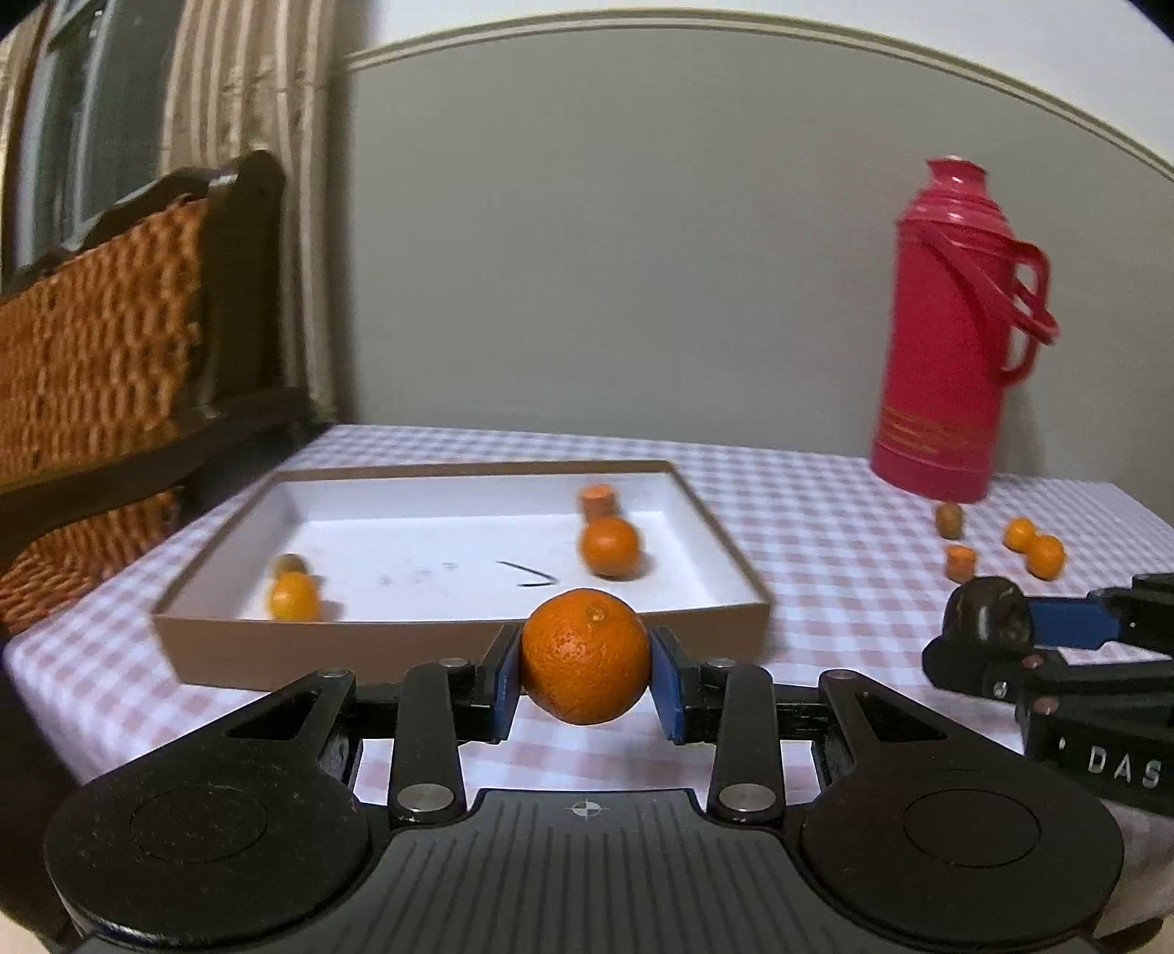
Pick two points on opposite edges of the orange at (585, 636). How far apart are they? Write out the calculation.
Physical size ≈ 3.6 cm
Endpoints: (585, 588), (585, 724)
Size in pixels = 724 − 588 = 136 px
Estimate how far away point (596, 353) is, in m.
0.665
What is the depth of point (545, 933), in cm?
4.0
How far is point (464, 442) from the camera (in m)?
0.626
